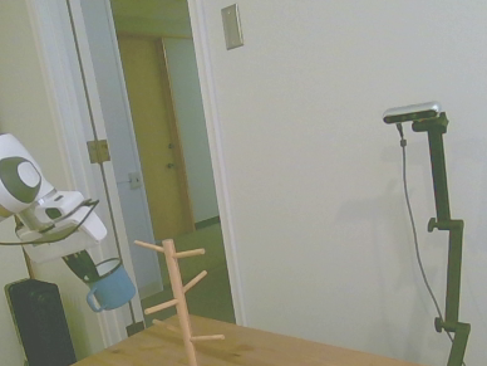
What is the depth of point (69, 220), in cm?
93.5
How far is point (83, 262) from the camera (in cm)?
101.4
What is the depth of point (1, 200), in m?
0.829
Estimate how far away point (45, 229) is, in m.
0.963
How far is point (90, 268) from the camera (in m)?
1.033
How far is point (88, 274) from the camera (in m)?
1.029
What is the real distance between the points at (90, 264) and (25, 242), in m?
0.138
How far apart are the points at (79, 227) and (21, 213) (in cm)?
10.9
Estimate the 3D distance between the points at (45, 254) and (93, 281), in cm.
11.0
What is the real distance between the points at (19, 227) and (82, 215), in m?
0.182
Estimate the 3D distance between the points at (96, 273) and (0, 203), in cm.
26.4
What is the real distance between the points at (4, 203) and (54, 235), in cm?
16.2
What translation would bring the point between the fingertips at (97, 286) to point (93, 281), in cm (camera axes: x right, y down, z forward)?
-0.1, -1.2, -2.1
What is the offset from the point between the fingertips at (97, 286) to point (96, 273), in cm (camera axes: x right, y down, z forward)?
0.1, -2.7, -1.3
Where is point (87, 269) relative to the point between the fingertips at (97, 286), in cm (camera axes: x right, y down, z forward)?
-0.9, -3.6, -3.6
